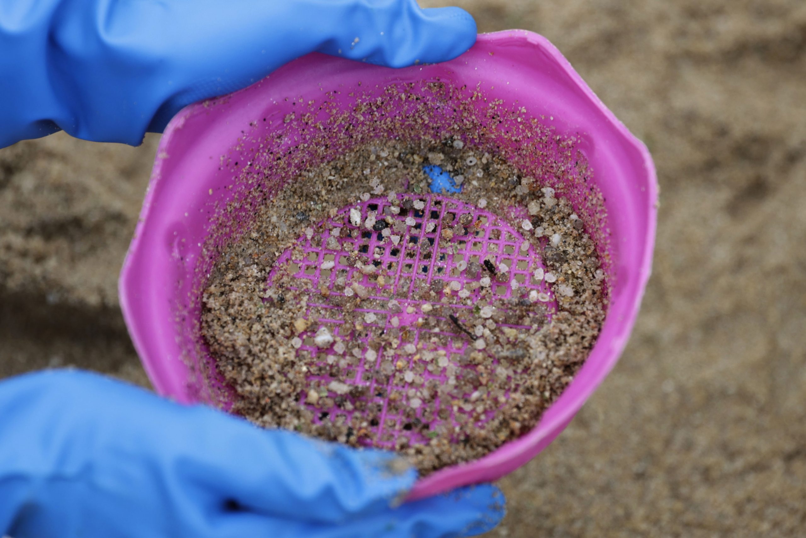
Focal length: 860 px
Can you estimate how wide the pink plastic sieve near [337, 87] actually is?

Roughly 0.159 m.

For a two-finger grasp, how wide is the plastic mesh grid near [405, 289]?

roughly 0.087 m

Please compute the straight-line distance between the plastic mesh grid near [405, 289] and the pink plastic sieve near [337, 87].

I get 0.069 m.

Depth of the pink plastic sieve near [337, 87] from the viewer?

Roughly 0.275 m from the viewpoint.

